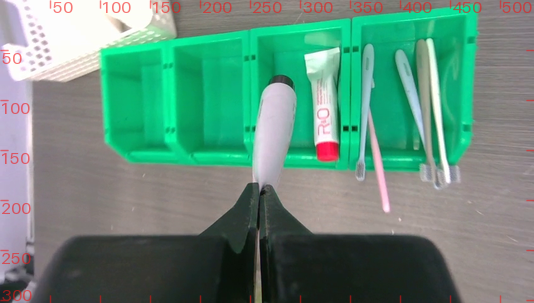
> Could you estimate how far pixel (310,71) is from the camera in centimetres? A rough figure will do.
37
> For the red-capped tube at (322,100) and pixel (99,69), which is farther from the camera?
pixel (99,69)
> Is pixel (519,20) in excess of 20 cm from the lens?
yes
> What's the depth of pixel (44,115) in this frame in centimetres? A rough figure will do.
56
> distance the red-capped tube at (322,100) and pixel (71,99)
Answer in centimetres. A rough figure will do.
49
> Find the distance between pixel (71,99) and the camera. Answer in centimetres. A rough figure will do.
53
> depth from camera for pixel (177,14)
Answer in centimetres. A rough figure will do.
45
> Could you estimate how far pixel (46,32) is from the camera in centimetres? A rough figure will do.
49
